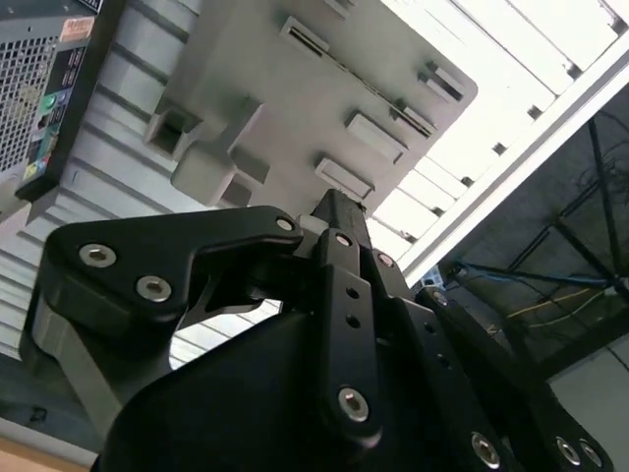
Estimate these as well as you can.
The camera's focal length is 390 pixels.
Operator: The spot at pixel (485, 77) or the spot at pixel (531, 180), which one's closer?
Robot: spot at pixel (485, 77)
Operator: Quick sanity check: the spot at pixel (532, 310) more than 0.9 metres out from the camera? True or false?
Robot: true
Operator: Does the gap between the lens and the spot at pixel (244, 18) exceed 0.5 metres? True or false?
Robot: false
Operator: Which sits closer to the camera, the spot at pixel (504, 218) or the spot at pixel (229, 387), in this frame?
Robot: spot at pixel (229, 387)
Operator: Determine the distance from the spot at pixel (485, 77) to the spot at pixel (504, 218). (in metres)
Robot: 1.09
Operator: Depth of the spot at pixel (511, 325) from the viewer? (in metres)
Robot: 1.48
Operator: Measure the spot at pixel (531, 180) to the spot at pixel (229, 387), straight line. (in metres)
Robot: 1.37
